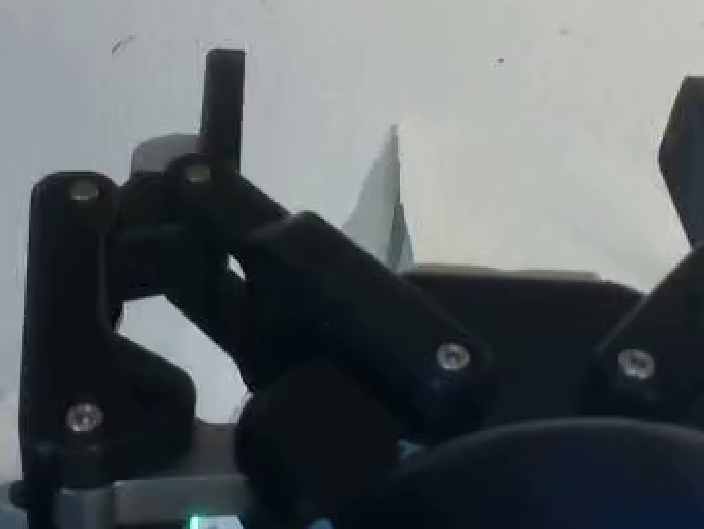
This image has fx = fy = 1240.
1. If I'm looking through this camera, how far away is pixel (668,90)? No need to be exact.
67 cm
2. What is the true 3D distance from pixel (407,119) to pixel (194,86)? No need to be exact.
12 cm
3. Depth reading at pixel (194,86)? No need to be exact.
66 cm
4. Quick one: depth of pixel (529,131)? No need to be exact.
69 cm
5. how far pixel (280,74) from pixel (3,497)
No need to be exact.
45 cm
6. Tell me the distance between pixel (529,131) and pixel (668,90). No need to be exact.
7 cm
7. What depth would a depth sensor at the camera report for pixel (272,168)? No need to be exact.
70 cm
